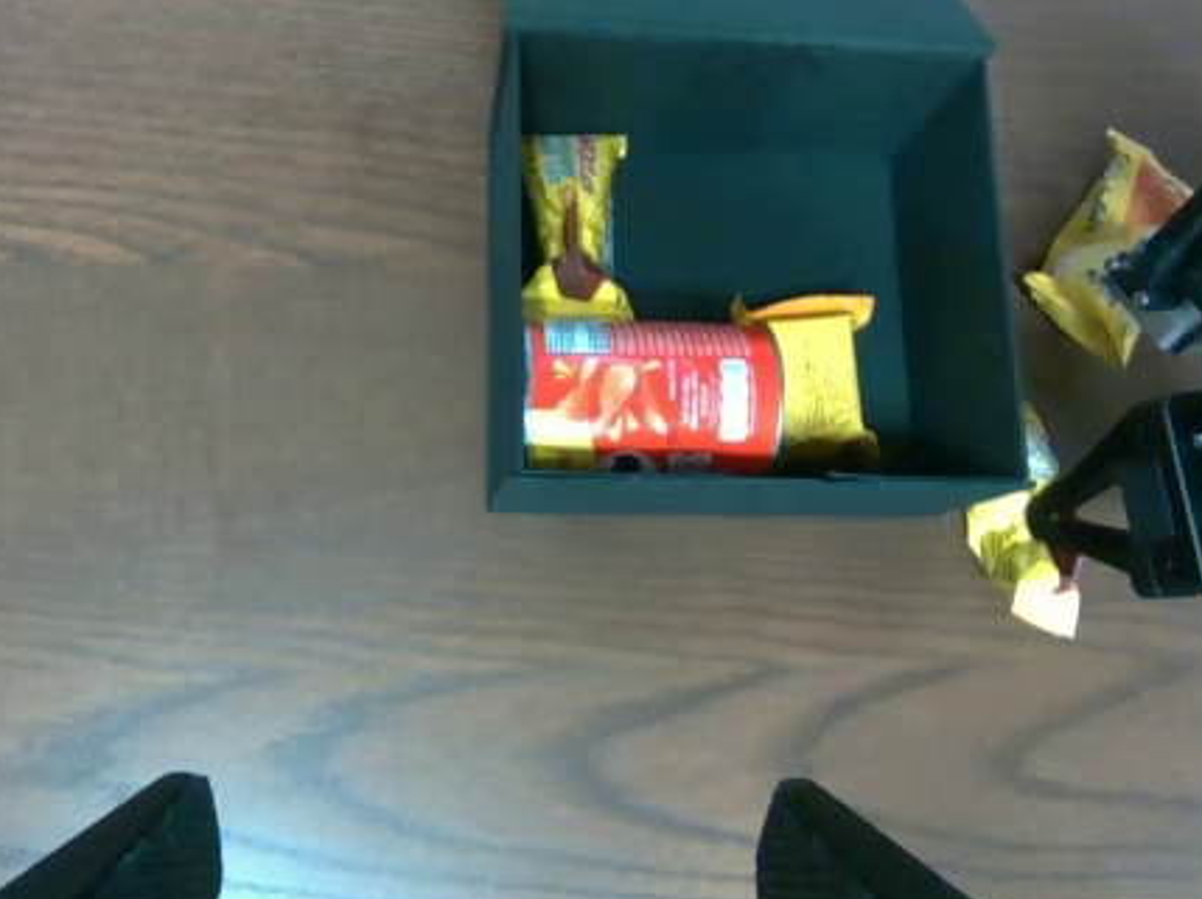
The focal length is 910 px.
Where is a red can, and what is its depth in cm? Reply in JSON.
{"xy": [654, 393], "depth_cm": 34.3}
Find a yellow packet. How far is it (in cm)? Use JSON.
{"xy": [1138, 194], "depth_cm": 41.8}
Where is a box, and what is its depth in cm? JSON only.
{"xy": [797, 105], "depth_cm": 39.7}
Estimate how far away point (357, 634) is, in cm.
38.4
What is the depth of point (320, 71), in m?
0.431
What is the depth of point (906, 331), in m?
0.422
